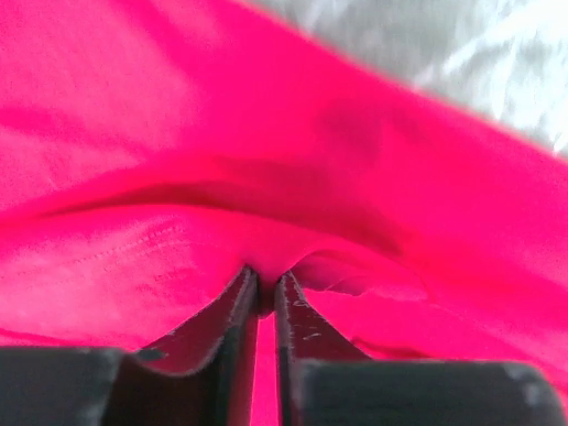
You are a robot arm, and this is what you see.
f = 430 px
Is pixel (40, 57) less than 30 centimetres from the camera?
Yes
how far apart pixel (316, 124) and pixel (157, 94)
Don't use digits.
Six centimetres
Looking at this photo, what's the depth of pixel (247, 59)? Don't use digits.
Sixteen centimetres
